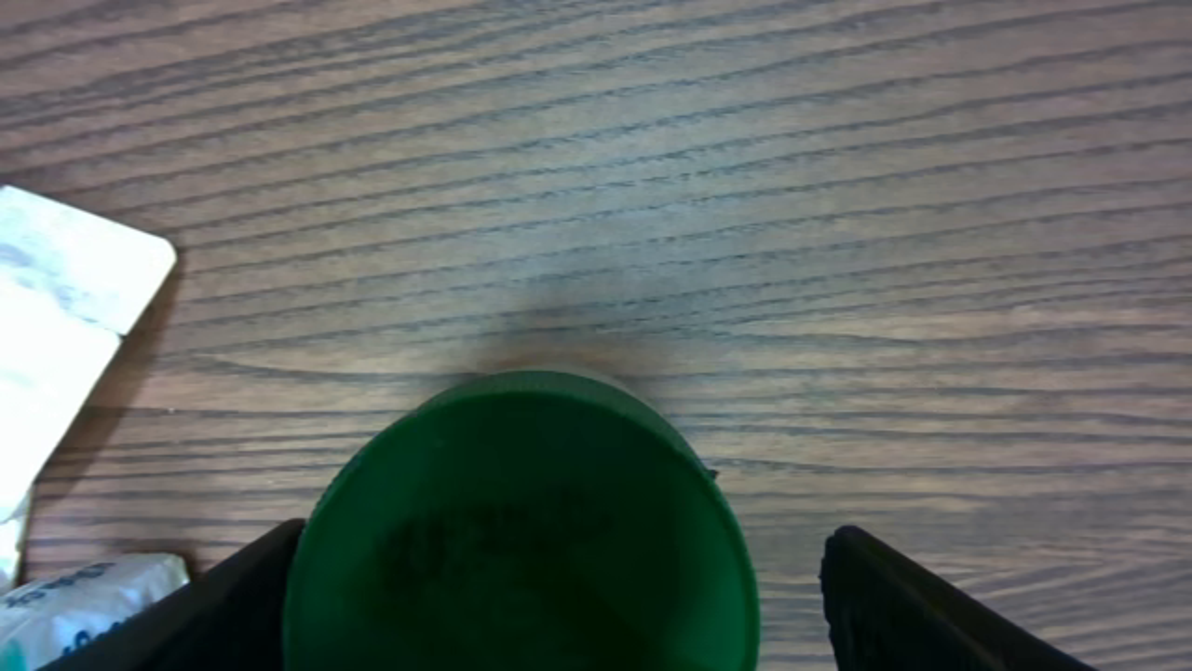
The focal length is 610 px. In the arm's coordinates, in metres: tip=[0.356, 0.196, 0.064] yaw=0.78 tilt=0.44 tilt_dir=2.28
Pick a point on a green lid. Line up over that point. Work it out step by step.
Green lid: pixel (524, 543)
Spot straight below the gripper: (589, 554)
Gap right in the picture: about -0.009 m
Gap up in the picture: about 0.008 m
Picture right, in the arm's axes = (cos(yaw), sin(yaw)) = (cos(0.78), sin(0.78)) = (0.711, 0.703)
Picture up, in the arm's axes = (-sin(yaw), cos(yaw)) = (-0.703, 0.711)
Move = gap right * picture right + gap up * picture up = -0.009 * (0.711, 0.703) + 0.008 * (-0.703, 0.711) = (-0.012, -0.001) m
Target = tip + move = (0.356, 0.196) + (-0.012, -0.001) = (0.344, 0.195) m
Distance to move = sqrt((-0.012)^2 + (-0.001)^2) = 0.012 m
Lined up already (within 0.02 m)? 0.012 < 0.02, so yes
